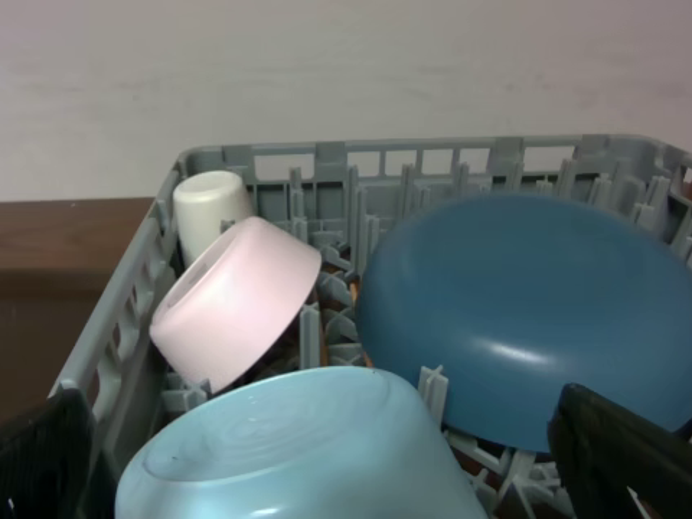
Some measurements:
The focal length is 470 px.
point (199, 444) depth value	15.3cm
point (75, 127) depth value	54.8cm
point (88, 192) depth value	59.2cm
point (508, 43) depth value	55.5cm
